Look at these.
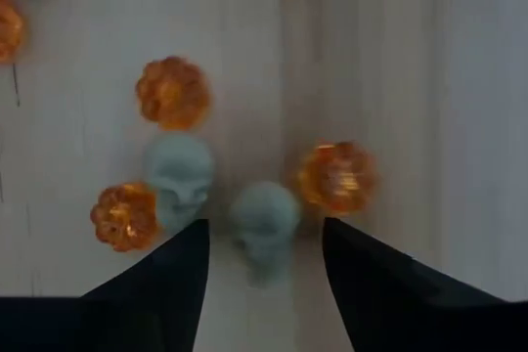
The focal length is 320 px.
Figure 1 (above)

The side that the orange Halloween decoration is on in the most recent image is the left.
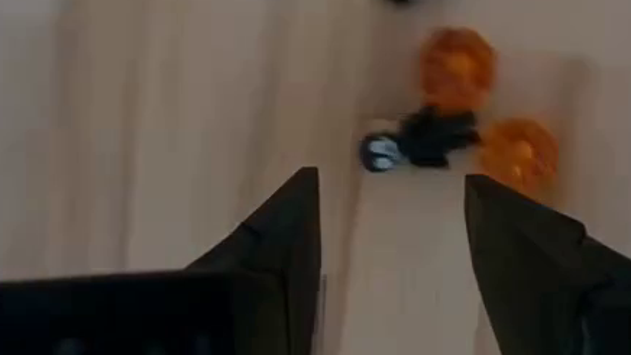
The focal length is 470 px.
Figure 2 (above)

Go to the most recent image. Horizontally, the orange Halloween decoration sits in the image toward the right.
